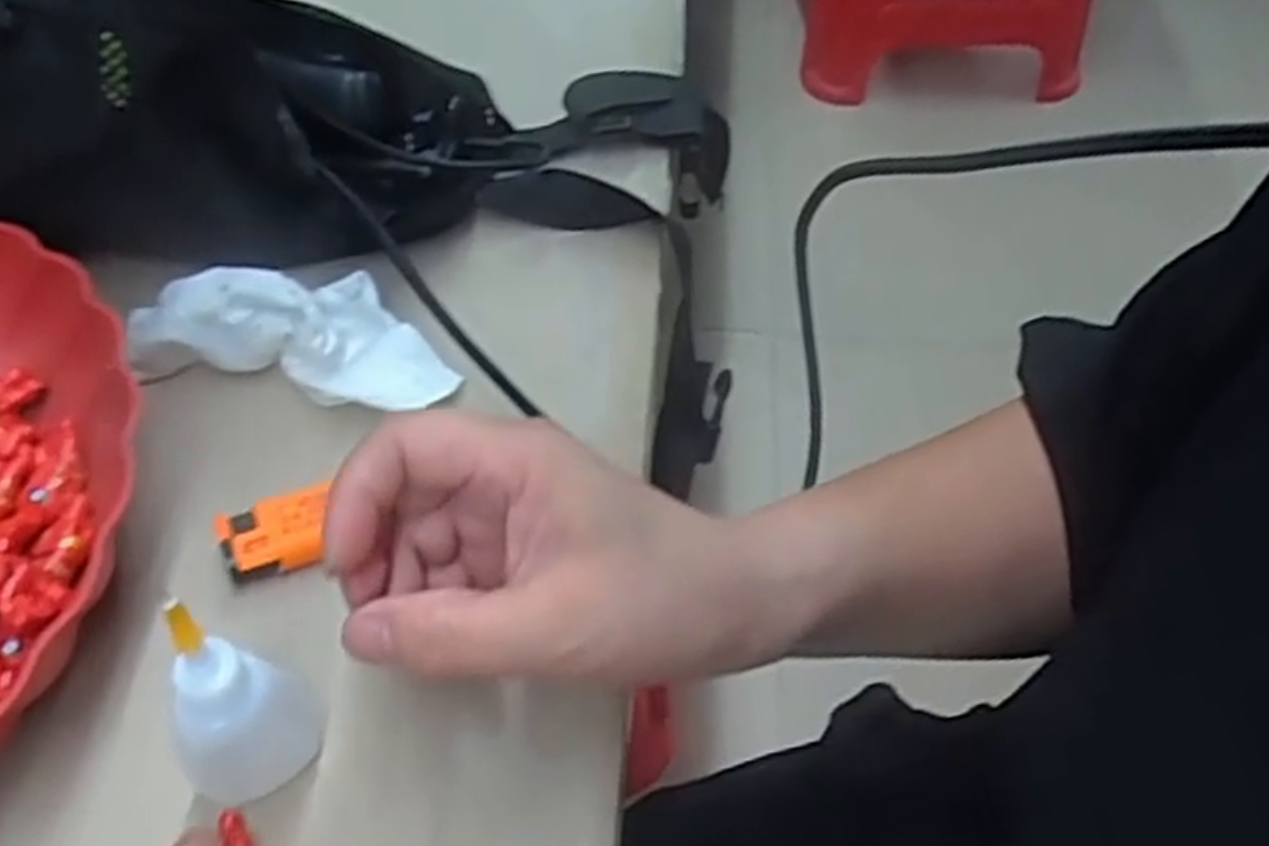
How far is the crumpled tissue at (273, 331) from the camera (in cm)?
40.2
